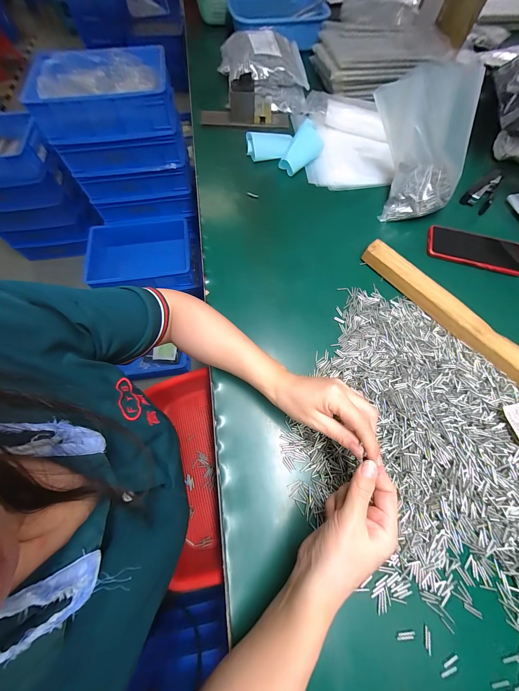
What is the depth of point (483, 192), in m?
0.498
